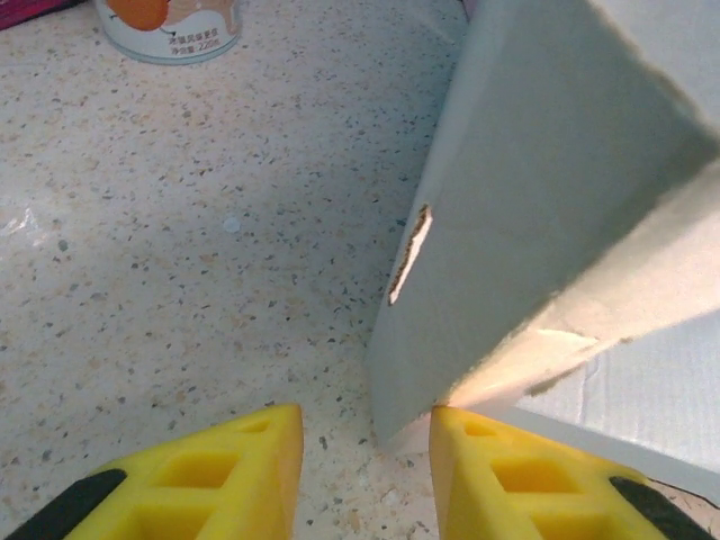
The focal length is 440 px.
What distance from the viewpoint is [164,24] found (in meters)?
0.21

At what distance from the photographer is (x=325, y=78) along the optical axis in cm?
23.9

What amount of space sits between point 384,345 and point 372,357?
2.0 centimetres

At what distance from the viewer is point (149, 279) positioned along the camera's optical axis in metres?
0.17

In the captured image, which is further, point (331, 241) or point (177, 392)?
point (331, 241)

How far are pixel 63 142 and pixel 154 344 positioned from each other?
111mm

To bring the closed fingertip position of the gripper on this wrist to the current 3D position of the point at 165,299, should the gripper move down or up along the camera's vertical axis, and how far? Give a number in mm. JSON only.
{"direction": "up", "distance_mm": 23}

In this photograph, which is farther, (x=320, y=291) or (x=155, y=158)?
(x=155, y=158)

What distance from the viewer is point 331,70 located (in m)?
0.24

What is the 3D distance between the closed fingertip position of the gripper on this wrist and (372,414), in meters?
0.06

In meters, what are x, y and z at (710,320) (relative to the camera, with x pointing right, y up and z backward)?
(0.151, -0.022, -0.187)

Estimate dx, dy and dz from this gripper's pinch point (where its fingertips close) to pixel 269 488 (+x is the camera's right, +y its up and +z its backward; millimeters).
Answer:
(-15, 1, 27)

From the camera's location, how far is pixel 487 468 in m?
0.07

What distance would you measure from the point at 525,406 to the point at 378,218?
0.10 meters

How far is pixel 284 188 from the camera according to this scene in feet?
0.64

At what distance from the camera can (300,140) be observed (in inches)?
8.36

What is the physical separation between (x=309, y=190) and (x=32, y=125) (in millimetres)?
130

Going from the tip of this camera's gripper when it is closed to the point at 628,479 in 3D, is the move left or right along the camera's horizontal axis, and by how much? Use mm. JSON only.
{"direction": "right", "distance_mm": 37}

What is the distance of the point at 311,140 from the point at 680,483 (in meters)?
0.20

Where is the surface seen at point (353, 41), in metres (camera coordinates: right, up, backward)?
(-0.004, 0.136, -0.260)

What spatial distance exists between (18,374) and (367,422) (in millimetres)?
116

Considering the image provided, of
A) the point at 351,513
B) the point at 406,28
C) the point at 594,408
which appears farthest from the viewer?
the point at 406,28

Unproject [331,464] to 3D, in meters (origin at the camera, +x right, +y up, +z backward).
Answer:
(-0.009, -0.062, -0.140)

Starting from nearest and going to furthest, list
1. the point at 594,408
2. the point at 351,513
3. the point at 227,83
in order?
1. the point at 351,513
2. the point at 594,408
3. the point at 227,83

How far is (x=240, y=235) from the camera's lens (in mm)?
180

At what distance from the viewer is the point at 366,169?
0.681 ft

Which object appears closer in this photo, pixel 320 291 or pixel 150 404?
pixel 150 404
